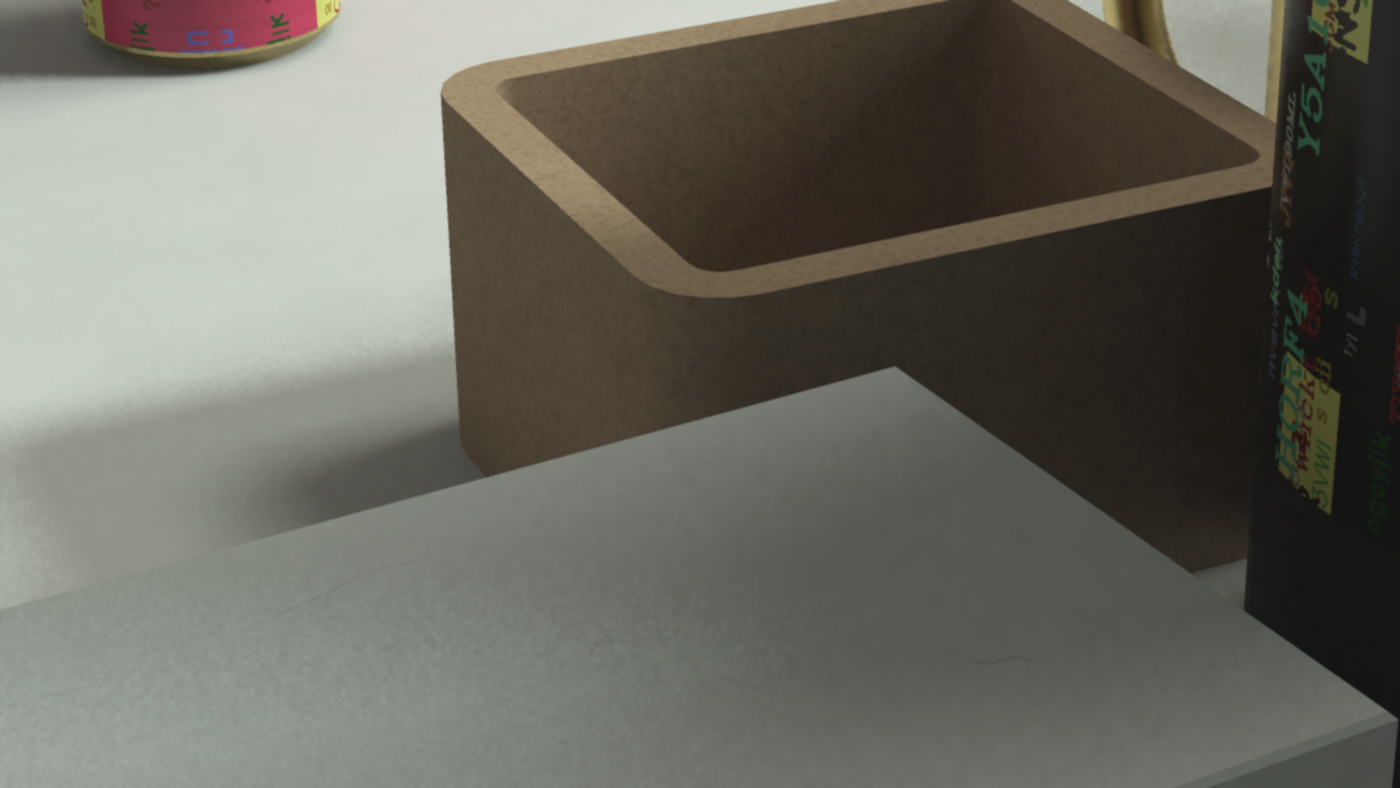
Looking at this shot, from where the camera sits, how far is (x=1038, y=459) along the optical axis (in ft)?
1.43

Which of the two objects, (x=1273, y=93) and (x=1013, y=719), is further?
(x=1273, y=93)

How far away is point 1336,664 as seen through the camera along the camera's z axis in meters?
0.40

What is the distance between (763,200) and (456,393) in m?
0.06

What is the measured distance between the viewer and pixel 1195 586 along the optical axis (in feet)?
1.15

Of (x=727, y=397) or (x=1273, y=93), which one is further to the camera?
(x=1273, y=93)

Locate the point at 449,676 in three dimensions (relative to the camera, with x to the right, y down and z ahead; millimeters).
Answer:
(-26, 30, 335)

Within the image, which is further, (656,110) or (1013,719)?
(656,110)

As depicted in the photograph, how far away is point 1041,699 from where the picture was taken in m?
0.33

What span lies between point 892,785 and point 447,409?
0.20 meters

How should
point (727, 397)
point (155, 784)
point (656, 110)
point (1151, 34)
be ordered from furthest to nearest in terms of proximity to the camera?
point (1151, 34) > point (656, 110) > point (727, 397) > point (155, 784)

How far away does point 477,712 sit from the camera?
0.33m

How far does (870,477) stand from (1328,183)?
0.06 meters

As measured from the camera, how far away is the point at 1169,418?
1.455 feet

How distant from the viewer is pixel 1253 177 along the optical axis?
437mm

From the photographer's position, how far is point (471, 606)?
1.141 feet

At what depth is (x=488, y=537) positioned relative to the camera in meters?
0.36

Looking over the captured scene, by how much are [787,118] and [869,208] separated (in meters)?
0.02

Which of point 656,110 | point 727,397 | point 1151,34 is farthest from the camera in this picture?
point 1151,34

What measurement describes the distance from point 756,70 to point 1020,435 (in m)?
0.09

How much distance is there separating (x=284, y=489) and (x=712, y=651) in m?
0.16

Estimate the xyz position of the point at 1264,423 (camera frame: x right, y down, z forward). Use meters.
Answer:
(0.071, 0.004, 0.405)

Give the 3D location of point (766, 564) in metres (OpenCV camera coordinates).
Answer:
(0.007, 0.019, 0.355)
